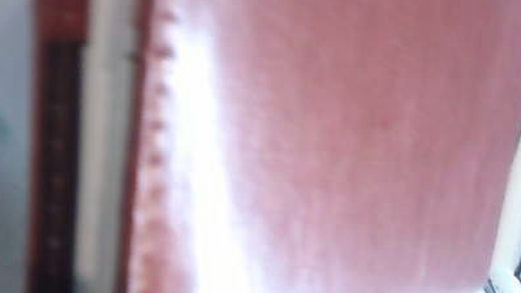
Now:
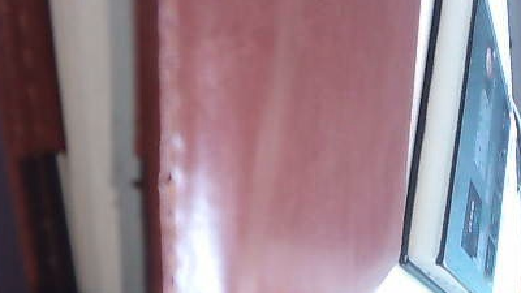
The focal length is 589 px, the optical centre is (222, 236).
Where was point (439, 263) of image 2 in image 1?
[517, 275]
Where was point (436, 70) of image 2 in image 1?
out of view
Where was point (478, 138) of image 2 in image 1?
out of view
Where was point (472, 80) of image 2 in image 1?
out of view
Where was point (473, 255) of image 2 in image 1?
out of view
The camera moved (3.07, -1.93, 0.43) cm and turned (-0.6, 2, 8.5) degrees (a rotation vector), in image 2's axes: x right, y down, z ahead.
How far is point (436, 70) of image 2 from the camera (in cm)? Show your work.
Match in image 1: out of view, so can't triangulate
Depth ~ 34.1 cm
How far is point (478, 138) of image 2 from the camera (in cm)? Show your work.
Match in image 1: out of view, so can't triangulate
Depth ~ 37.3 cm
